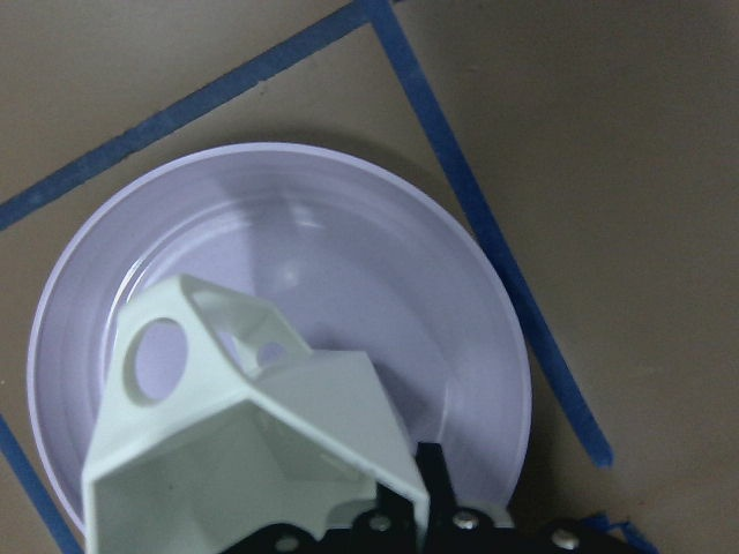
How far does the camera sit from pixel (565, 503)? Report lengths in inches. Reply in plain English. -> I'd estimate 9.2 inches.
Now determine: pixel (372, 534) or pixel (445, 384), which is farther from the camera? Reply in plain English. -> My answer is pixel (445, 384).
Looking at this photo, what's the depth of pixel (420, 24)? Report lengths in inches. Reply in plain English. -> Pixel (420, 24) sits about 8.3 inches away.
Find the depth of pixel (566, 206). Report lengths in inches. Reply in plain English. -> Around 8.6 inches.
distance camera pixel (468, 472)
Report lengths in inches. Reply in plain English. -> I'd estimate 8.7 inches.
I want to know how far pixel (666, 461) is from the camera. Report lengths in inches. Reply in plain English. -> I'd estimate 9.0 inches.
